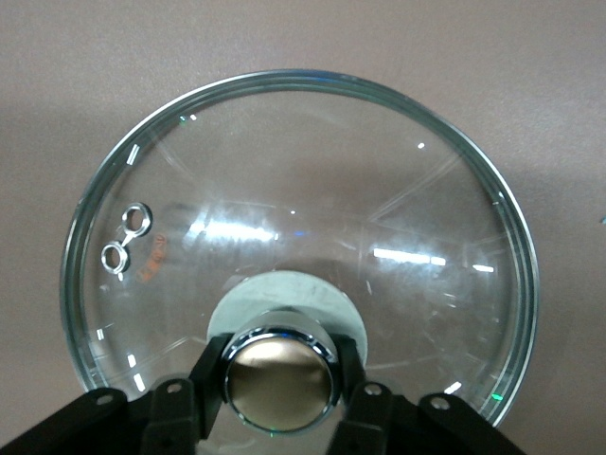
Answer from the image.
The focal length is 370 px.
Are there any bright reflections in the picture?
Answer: Yes, overhead lights leave several bright white glare spots on the glass.
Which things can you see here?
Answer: A glass lid with a knob, black gripper fingers, and a plain brownish surface.
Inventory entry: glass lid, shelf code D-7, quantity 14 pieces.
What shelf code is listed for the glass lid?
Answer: D-7
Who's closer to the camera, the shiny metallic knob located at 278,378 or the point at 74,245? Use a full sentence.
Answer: Of the shiny metallic knob located at 278,378 and the point at 74,245, the shallower in depth is the shiny metallic knob located at 278,378.
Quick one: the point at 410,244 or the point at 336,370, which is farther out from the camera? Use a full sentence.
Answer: From the camera's viewpoint, the farther of the point at 336,370 and the point at 410,244 is the point at 410,244.
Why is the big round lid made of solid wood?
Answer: It isn't wood; it's clear glass.
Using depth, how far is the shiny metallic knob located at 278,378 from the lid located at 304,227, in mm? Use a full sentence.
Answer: The shiny metallic knob located at 278,378 and the lid located at 304,227 are 74 millimetres apart.
